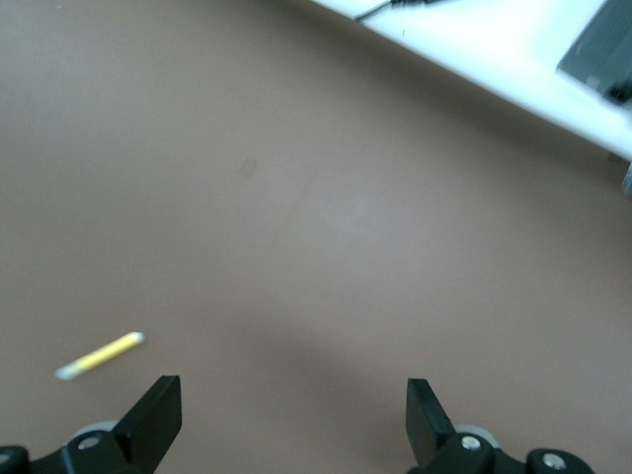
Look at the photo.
1. What distance separates the spot at pixel (435,135) from the camera? A rough figure will do. Spell it out.
five hundred fifty-eight millimetres
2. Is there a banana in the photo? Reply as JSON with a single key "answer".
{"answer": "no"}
3. How far away does the spot at pixel (166,204) sit from the point where this was shot? A rough figure will do. Spell it out.
five hundred eighty-one millimetres
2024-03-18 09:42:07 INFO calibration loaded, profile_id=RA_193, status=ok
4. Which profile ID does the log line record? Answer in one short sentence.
The profile ID recorded is RA_193.
5. I'd like the distance from the camera to the yellow pen located at (100,355). A rough figure will do. Spell it out.
five hundred sixty-one millimetres
6. Has the spot at pixel (490,137) got more than 1000 millimetres of space between it and the camera? Return a boolean.
false
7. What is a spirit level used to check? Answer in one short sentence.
It is used to check whether a surface is perfectly horizontal or vertical.
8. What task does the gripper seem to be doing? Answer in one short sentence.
It seems to be getting ready to pick up a small stick-shaped item.
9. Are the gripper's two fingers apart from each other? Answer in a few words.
Yes, they are apart.
